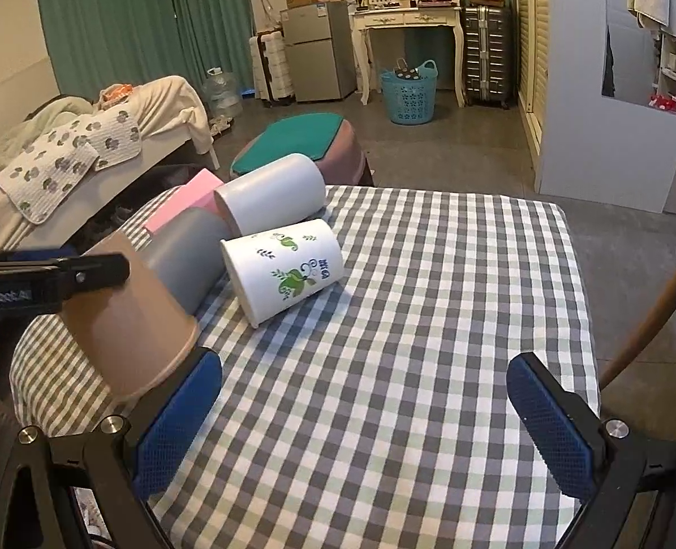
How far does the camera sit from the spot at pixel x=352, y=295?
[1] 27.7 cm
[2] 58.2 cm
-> [1]
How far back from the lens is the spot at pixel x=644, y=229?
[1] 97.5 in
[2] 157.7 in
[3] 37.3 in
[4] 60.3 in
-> [3]
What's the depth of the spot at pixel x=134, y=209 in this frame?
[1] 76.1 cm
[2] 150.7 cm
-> [2]
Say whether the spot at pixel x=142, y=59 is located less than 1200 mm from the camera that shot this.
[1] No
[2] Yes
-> [1]
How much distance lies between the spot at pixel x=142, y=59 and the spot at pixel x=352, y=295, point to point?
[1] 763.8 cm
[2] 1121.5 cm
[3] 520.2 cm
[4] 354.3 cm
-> [4]
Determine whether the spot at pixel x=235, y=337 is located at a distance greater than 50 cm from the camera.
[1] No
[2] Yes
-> [1]
